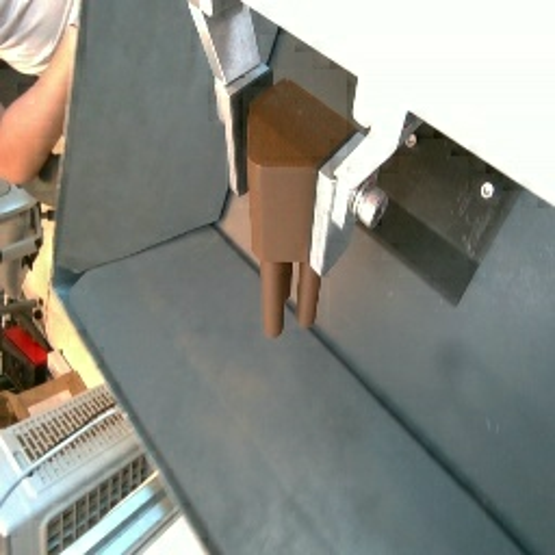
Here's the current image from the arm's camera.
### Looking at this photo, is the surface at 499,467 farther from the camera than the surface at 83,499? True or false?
false

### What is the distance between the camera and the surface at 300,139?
approximately 118 millimeters

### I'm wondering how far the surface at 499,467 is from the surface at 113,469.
approximately 1227 millimeters

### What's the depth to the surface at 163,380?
approximately 415 millimeters

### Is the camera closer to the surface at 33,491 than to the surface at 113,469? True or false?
true

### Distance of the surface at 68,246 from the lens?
approximately 474 millimeters

